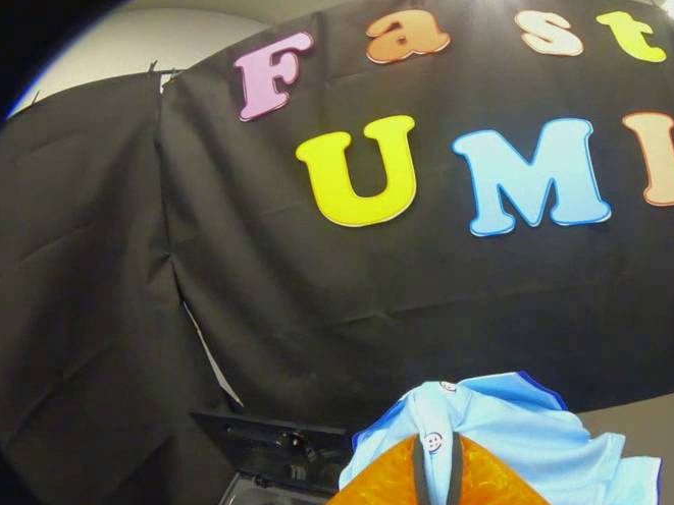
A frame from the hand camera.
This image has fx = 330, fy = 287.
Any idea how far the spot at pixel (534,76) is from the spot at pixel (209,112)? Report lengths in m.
Roughly 0.966m
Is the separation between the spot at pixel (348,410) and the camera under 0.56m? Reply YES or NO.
NO
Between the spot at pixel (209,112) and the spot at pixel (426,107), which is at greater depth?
The spot at pixel (209,112)
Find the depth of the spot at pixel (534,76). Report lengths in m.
Roughly 0.649m
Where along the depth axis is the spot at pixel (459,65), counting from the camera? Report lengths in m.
Roughly 0.728m
